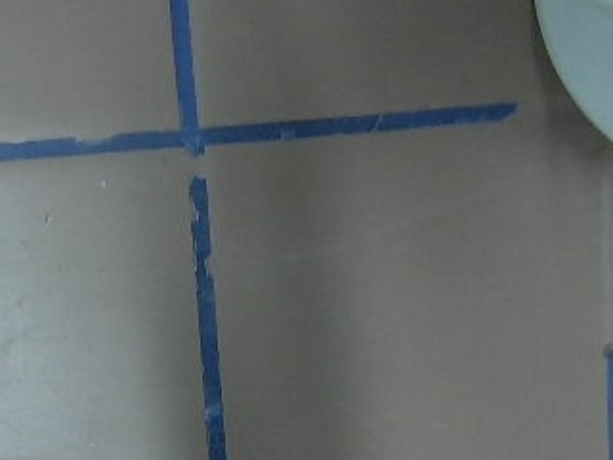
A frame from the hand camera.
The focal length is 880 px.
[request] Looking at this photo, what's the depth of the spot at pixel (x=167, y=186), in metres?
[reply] about 0.484 m
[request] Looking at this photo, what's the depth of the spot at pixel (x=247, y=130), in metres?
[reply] about 0.490 m
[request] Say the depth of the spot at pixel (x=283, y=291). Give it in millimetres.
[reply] about 506 mm
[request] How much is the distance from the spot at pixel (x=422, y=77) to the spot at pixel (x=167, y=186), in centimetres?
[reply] about 15.6 cm
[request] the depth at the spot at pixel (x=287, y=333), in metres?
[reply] about 0.509 m
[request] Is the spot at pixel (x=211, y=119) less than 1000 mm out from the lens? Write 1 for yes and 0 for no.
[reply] 1
